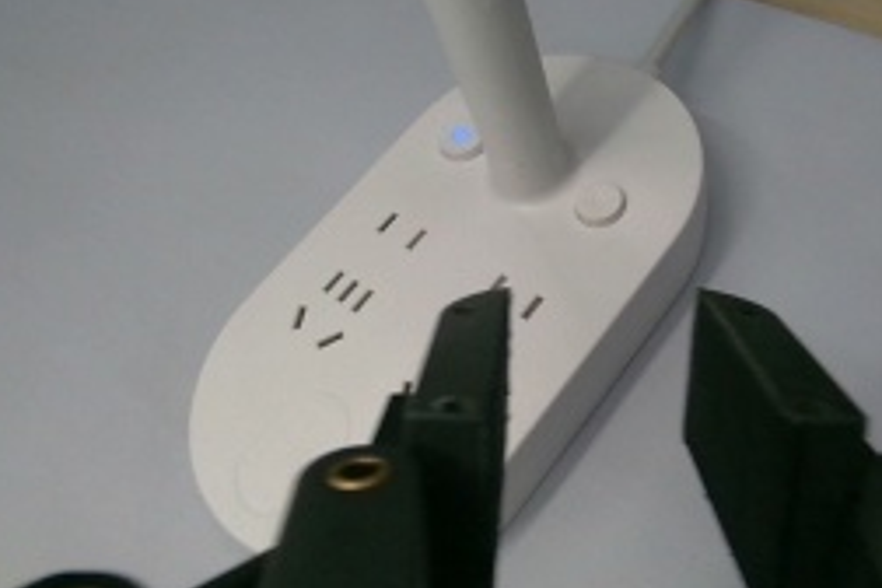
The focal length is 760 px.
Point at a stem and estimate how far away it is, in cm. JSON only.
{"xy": [484, 33], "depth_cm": 17.3}
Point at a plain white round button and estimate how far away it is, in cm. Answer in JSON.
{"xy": [596, 201], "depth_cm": 21.5}
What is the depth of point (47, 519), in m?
0.24
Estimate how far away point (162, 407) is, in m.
0.25
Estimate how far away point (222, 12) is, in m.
0.36
